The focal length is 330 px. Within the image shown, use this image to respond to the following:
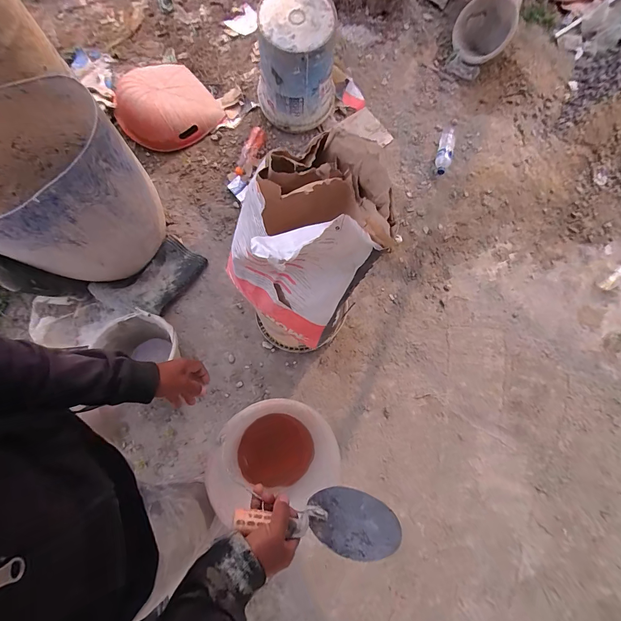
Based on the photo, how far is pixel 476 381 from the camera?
4.283 feet

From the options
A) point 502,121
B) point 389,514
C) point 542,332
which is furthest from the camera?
point 502,121

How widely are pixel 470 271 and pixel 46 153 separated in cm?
162.0

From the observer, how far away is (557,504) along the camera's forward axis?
1237mm

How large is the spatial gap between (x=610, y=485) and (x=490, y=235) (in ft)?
3.464

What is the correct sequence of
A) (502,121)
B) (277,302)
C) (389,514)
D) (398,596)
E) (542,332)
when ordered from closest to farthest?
(389,514) < (277,302) < (398,596) < (542,332) < (502,121)

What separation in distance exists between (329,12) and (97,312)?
133.5 cm

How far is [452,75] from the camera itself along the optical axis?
1.495 metres

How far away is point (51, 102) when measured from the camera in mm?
927

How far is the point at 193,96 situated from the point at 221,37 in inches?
14.75

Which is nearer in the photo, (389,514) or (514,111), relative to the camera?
(389,514)

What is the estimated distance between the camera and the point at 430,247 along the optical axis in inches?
53.45

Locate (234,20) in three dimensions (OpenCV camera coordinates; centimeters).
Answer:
(-34.2, -130.8, 146.5)

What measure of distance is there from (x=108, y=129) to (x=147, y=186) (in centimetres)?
23.3

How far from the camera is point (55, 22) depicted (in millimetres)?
1581

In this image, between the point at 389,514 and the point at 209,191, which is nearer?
the point at 389,514

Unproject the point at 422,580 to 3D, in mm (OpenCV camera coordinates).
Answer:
(395, 951, 1170)

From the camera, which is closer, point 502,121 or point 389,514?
point 389,514

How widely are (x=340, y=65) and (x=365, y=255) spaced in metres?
1.276

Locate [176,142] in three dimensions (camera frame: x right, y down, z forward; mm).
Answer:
(-559, -701, 1353)

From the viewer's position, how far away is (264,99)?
128.7cm

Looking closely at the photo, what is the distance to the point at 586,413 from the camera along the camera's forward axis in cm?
131.1

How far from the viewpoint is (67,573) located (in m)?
0.428
